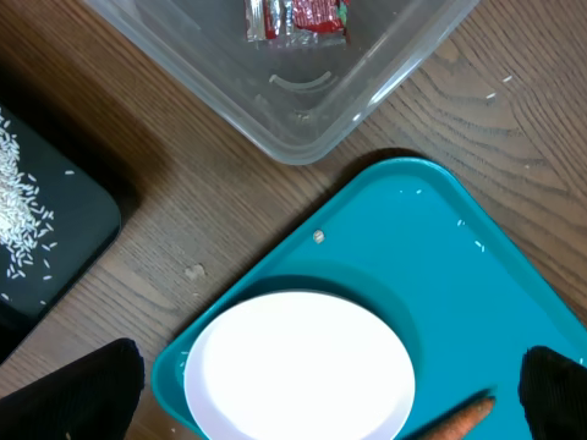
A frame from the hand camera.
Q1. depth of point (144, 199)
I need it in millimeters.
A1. 303 mm

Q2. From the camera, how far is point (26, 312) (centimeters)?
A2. 33.8 cm

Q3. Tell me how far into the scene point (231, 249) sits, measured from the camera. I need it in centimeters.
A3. 31.1 cm

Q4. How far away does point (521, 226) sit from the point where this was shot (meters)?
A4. 0.290 m

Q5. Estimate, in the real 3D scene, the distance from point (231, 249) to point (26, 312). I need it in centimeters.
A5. 17.6 cm

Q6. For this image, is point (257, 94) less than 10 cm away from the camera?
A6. no

